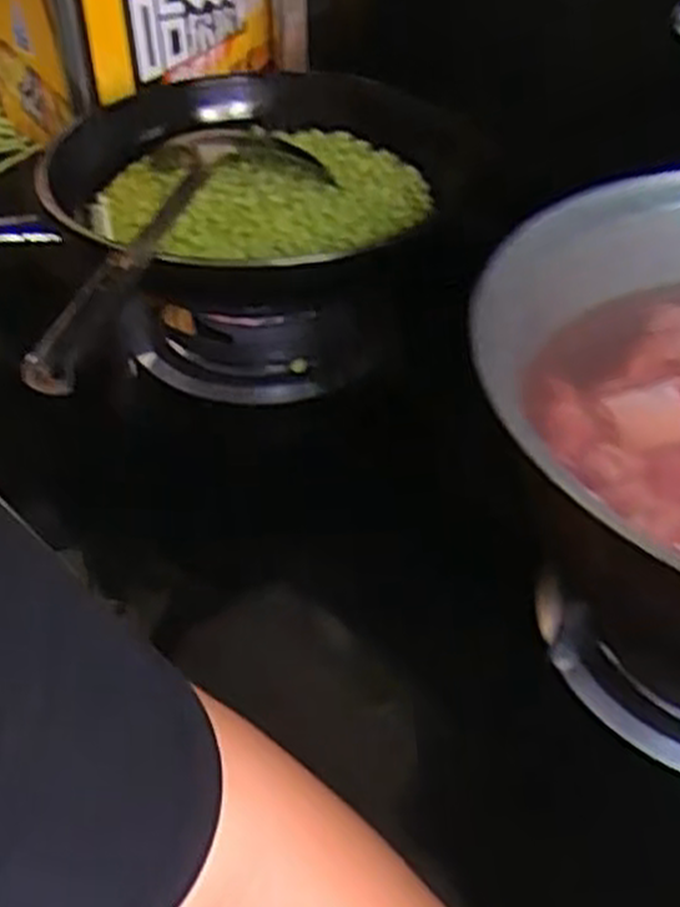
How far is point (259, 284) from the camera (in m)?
0.707
